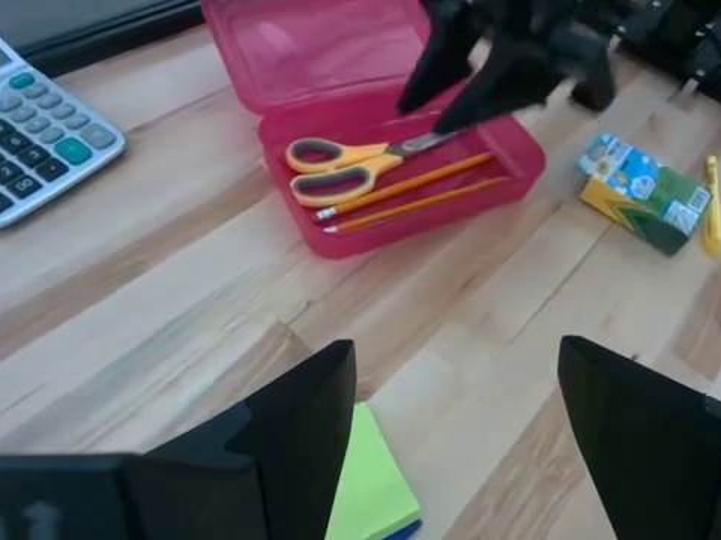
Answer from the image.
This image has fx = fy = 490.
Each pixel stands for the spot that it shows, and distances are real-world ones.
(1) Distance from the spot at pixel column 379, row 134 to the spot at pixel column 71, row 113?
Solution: Looks like 257 mm.
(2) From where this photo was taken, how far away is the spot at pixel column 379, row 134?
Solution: It's roughly 460 mm from the lens.
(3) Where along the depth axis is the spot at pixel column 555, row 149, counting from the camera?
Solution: I'd estimate 473 mm.
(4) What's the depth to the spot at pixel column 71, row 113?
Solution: 423 mm, roughly.
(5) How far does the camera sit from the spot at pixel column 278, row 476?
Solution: Looks like 64 mm.
